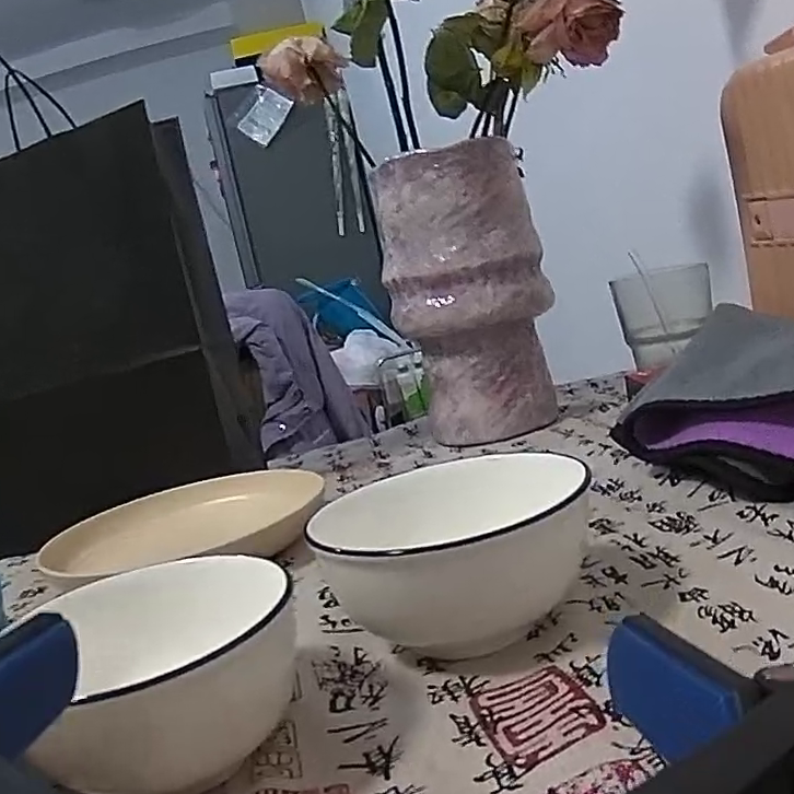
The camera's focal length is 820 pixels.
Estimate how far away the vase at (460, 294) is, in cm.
69.3
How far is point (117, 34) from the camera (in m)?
4.454
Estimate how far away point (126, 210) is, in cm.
61.4
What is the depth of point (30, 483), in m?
0.656
